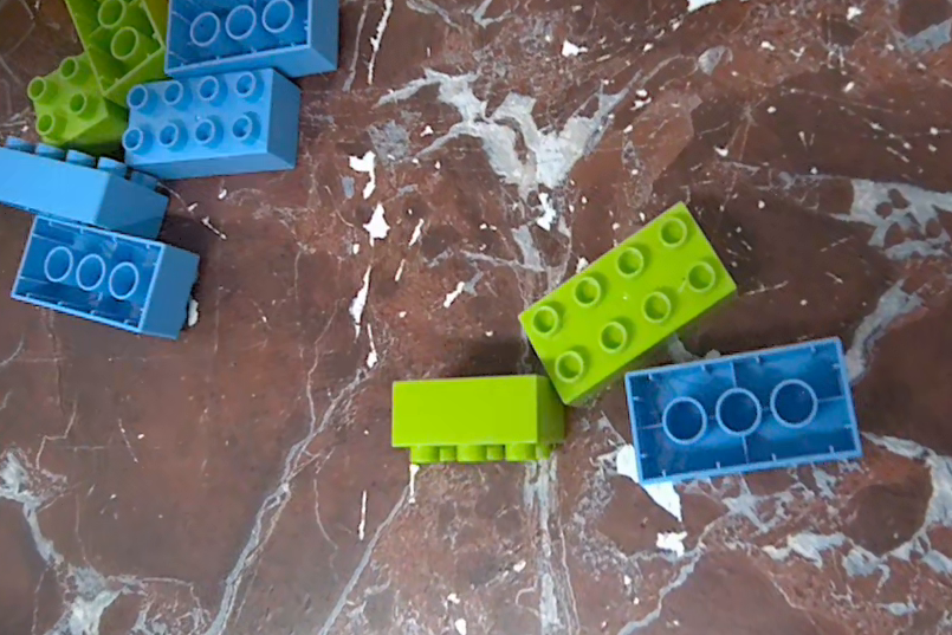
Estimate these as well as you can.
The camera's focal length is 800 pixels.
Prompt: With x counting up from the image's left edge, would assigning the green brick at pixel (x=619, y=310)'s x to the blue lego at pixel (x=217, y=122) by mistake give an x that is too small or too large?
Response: too large

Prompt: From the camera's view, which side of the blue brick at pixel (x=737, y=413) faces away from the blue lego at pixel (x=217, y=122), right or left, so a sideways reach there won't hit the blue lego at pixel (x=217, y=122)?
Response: right

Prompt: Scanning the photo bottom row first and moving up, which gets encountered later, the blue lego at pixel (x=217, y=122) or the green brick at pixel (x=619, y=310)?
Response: the blue lego

